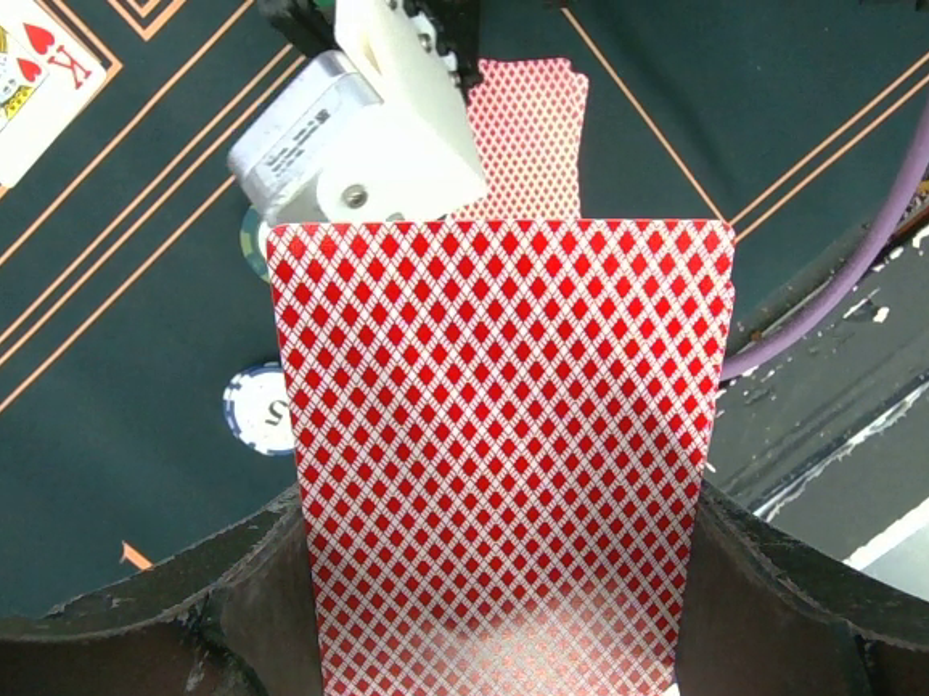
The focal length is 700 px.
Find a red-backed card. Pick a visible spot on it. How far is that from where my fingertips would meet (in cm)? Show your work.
Where the fingertips would meet: at (507, 474), depth ≈ 14.9 cm
Red-backed card: at (503, 346), depth ≈ 9.9 cm
Ahead = object depth - fingertip depth = 9.9 - 14.9 = -5.0 cm
Right of the fingertips ≈ 0.0 cm
Down from the fingertips ≈ -2.4 cm
Distance = √(ahead² + right² + down²) = √((-5.0)² + 0.0² + (-2.4)²) = 5.5 cm
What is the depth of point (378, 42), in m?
0.168
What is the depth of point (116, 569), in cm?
32.9
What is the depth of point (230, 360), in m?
0.303
